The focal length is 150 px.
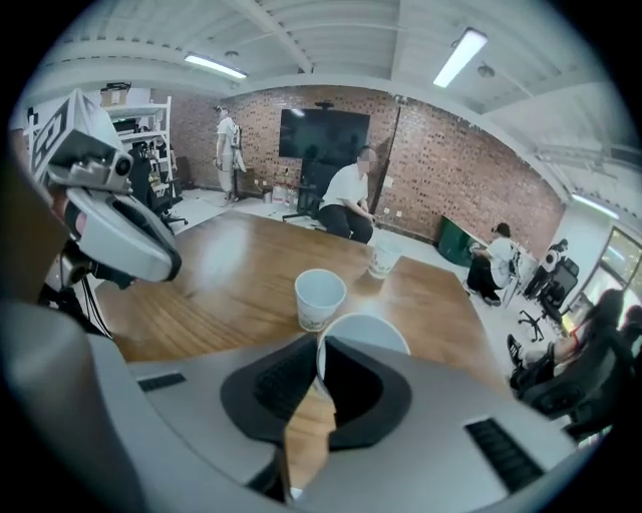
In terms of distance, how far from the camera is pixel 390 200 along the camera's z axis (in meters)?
2.575

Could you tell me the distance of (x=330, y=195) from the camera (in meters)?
1.494

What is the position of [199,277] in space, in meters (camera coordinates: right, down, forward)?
(-0.274, 0.051, 0.292)

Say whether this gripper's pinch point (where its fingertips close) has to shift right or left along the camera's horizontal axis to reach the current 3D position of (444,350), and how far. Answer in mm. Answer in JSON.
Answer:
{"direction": "right", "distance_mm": 262}

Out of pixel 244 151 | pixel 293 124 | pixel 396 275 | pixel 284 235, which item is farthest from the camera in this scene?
pixel 244 151

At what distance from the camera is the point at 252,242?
0.439m

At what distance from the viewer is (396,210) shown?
262.3 centimetres

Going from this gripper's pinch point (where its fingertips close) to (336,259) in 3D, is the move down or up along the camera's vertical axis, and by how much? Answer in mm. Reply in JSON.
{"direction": "up", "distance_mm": 40}

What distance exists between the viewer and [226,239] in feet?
1.413

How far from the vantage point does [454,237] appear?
80.83 inches

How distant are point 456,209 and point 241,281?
3.485 meters

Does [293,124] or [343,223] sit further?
[293,124]

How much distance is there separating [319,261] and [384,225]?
278.9 centimetres

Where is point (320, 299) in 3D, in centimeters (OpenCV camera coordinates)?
(0.3, 7.9, 26.1)

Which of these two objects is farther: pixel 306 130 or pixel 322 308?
pixel 306 130

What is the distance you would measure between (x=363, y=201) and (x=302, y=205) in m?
1.444

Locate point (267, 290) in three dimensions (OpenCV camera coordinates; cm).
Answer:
(-10.8, 7.4, 30.4)

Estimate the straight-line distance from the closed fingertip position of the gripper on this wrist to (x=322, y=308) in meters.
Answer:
0.078

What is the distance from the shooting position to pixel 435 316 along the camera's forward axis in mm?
297

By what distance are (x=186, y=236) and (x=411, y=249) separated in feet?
9.165

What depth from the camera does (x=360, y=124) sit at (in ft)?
5.046

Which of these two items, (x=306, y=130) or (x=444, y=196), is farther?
(x=444, y=196)

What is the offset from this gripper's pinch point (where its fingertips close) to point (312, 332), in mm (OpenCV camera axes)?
(-4, 78, 132)

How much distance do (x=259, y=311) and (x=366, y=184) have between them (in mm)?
1643

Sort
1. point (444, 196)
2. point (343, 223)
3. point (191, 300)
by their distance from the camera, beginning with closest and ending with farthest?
point (191, 300) → point (343, 223) → point (444, 196)

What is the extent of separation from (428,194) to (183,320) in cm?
328.7

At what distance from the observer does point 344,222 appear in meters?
1.376
